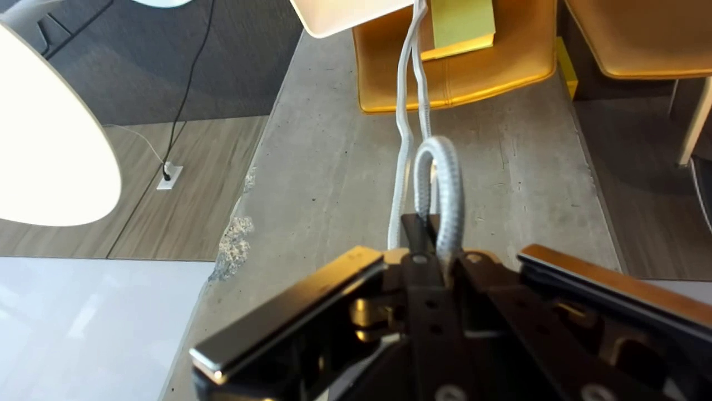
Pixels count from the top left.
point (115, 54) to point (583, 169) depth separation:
1.07 m
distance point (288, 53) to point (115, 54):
0.83 m
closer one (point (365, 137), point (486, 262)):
point (486, 262)
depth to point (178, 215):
1.77 m
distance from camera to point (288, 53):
1.73 m
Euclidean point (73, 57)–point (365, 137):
1.73 m
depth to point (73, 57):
1.92 m
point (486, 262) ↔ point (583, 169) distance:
0.79 m
